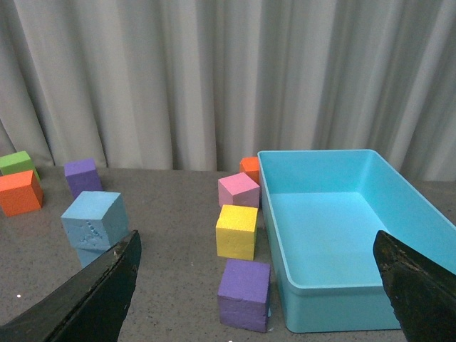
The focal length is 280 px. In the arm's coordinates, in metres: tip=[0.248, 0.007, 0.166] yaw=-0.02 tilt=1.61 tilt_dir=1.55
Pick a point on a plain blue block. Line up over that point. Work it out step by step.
Plain blue block: pixel (95, 220)
Spot straight below the gripper: below the image
Gap right in the image: about -0.186 m
Gap up in the image: about 0.219 m
Image right, in the arm's axes = (cos(yaw), sin(yaw)) = (cos(-0.02), sin(-0.02)) = (1.000, -0.020)
Image up, in the arm's axes = (-sin(yaw), cos(yaw)) = (0.020, 1.000)
Move = gap right * image right + gap up * image up = -0.186 * (1.000, -0.020) + 0.219 * (0.020, 1.000) = (-0.182, 0.223) m
Goal = tip + move = (0.248, 0.007) + (-0.182, 0.223) = (0.066, 0.230) m
Distance to move = sqrt((-0.182)^2 + 0.223^2) = 0.288 m
Already lined up (within 0.02 m)? 0.288 >= 0.02, so no
